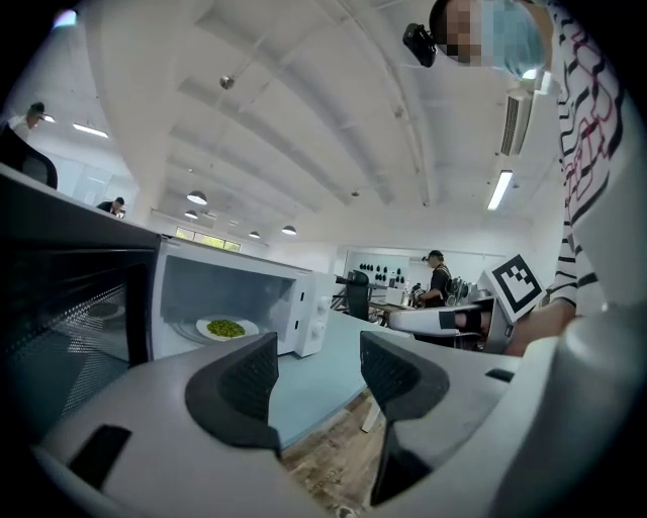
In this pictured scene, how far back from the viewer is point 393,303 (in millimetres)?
2240

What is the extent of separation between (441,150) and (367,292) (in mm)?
2859

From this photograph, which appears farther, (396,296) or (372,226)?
(372,226)

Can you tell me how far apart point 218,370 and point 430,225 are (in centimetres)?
485.4

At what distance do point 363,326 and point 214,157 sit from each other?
4646mm

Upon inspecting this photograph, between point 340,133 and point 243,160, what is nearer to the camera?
point 340,133

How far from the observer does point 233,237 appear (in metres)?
5.33

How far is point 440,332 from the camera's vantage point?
0.429 ft

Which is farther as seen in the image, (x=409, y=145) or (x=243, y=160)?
(x=243, y=160)

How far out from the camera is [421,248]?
12.410ft

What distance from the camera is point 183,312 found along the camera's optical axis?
35.6 centimetres

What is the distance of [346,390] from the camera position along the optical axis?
0.918 feet

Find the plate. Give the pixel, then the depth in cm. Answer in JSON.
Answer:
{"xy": [227, 329], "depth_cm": 32.3}

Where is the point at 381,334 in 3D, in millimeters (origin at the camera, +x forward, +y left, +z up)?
(83, -36, -45)

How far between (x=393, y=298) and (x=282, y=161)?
12.671 ft

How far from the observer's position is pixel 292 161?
10.592 feet

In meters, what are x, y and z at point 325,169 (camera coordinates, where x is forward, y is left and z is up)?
(3.554, -0.064, 2.279)

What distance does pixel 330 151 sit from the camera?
2930mm
